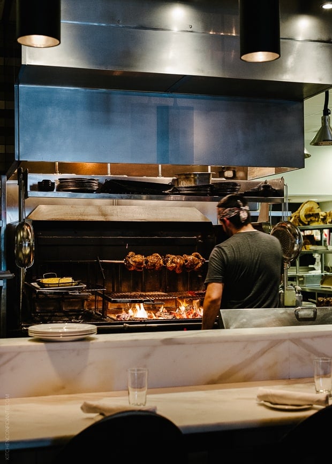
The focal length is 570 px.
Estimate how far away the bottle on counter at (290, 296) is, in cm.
448.8
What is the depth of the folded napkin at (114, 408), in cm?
202.3
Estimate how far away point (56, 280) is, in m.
4.191
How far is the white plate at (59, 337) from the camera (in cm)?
245.7
